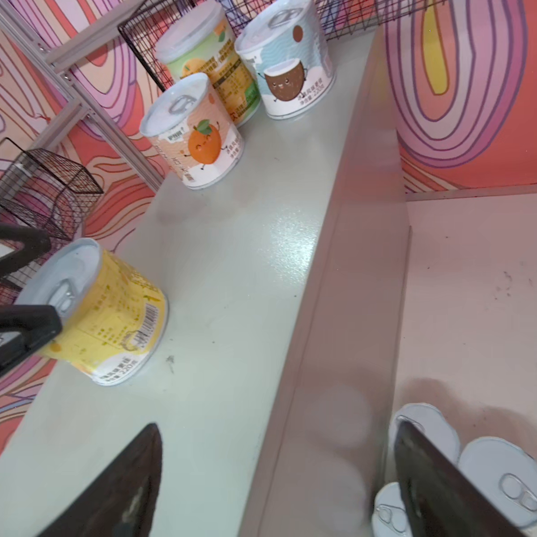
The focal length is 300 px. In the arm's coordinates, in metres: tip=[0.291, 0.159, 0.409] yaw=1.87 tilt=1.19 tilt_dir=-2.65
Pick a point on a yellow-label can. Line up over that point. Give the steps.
Yellow-label can: at (112, 316)
Spot straight below the gripper: (319, 462)
Error right in the image ≈ -0.111 m
Error up in the image ≈ 0.076 m
Image right, in the arm's axes = (cos(yaw), sin(yaw)) = (cos(1.87), sin(1.87)) = (-0.295, 0.956)
Image up, in the arm's axes = (-sin(yaw), cos(yaw)) = (-0.956, -0.295)
Move = error right × image right + error up × image up = -0.111 × (-0.295, 0.956) + 0.076 × (-0.956, -0.295) = (-0.040, -0.129) m
Target = tip + move = (0.291, 0.159) + (-0.040, -0.129) = (0.251, 0.030) m
Distance to move = √((-0.040)² + (-0.129)²) = 0.135 m
Lined up already (within 0.02 m)? 0.135 ≥ 0.02, so no
